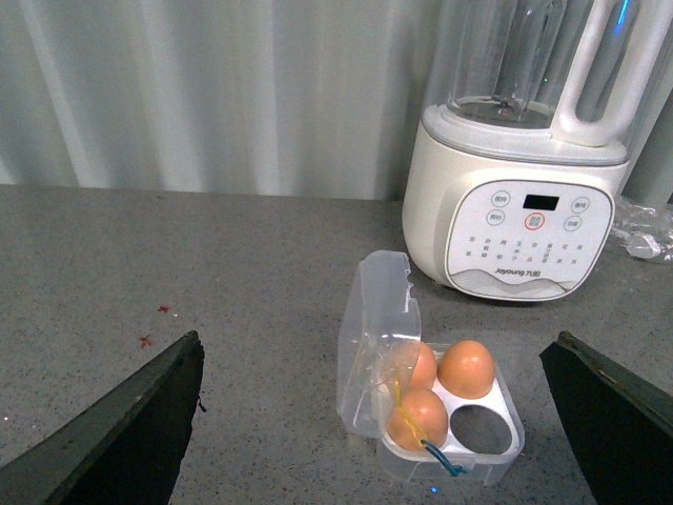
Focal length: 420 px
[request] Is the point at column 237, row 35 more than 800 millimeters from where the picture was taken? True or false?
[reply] False.
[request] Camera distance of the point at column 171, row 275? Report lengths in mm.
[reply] 486
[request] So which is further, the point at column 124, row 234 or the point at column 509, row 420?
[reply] point at column 124, row 234
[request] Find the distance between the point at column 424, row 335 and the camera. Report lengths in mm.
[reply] 423
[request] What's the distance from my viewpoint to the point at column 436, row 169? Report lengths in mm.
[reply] 419
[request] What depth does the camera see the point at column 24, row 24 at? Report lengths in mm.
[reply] 551
